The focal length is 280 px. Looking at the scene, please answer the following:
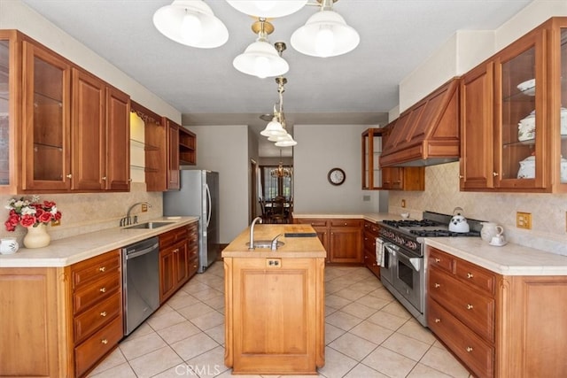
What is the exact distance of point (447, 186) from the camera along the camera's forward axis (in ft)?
10.6

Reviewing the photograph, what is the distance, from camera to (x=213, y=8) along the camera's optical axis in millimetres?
2094

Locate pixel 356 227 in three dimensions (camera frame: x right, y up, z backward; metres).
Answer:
(1.25, -0.65, -4.78)

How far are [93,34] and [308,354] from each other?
319cm

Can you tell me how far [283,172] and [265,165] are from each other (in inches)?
51.0

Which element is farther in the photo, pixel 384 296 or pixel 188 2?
pixel 384 296

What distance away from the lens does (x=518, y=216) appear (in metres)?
2.24

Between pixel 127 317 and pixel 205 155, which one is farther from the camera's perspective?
pixel 205 155

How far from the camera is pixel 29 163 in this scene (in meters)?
1.84

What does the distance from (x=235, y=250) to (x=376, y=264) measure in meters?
2.65

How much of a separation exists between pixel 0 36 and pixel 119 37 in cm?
89

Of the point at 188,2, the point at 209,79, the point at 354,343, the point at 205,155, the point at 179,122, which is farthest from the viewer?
the point at 205,155

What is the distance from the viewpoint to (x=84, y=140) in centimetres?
233

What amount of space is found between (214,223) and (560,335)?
173 inches

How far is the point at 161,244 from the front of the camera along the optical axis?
3.17m

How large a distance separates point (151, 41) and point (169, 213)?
267 cm

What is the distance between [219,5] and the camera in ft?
6.76

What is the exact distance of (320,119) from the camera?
5488 millimetres

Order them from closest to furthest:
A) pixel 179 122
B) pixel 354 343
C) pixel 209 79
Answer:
pixel 354 343
pixel 209 79
pixel 179 122

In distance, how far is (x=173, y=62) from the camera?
9.70ft

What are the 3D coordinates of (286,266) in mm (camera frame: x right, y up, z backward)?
(22, -558, -2020)

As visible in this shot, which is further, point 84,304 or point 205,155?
point 205,155

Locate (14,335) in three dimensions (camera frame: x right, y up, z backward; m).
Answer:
(-1.78, -0.97, -1.85)
